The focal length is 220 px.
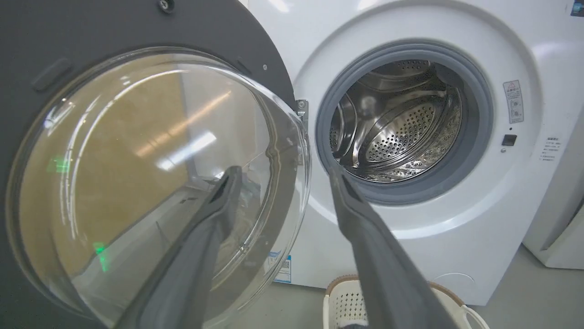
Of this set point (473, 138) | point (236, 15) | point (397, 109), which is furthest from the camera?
point (397, 109)

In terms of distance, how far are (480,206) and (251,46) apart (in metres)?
0.551

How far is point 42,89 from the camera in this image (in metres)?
0.138

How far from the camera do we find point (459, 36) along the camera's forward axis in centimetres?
36.3

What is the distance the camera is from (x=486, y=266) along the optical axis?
0.508 m

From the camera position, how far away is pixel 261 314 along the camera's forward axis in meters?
0.592

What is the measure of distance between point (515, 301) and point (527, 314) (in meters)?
0.039

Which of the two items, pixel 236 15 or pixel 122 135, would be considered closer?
pixel 122 135

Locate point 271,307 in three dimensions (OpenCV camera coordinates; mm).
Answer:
(-52, 413, 610)

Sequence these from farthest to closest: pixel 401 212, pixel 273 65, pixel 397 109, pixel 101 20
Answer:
pixel 397 109 > pixel 401 212 > pixel 273 65 > pixel 101 20

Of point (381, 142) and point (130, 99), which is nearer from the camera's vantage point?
point (130, 99)

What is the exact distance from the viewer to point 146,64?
7.09 inches

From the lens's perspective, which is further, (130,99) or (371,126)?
(371,126)

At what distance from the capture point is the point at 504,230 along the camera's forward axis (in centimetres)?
46.5

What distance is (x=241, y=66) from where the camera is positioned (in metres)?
0.272

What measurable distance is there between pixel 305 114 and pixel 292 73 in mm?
82

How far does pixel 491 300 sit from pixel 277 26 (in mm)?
906

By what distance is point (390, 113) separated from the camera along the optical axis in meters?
0.782

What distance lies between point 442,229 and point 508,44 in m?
0.380

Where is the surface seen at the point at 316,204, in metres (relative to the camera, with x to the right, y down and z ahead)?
(0.062, 0.108, 0.527)

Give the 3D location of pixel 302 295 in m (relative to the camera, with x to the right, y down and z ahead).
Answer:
(0.035, 0.396, 0.636)

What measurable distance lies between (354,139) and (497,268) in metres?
0.538

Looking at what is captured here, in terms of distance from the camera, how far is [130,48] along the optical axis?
17.6 cm
